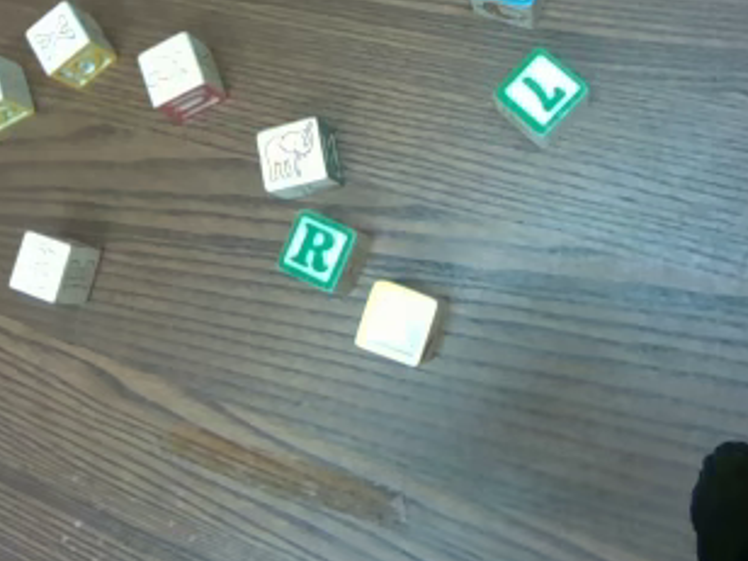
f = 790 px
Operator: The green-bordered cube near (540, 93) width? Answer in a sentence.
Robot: To grasp the green-bordered cube near (540, 93), the gripper must open about 3 cm.
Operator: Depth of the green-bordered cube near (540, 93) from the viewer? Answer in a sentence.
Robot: From the lens, the green-bordered cube near (540, 93) is about 34 cm away.
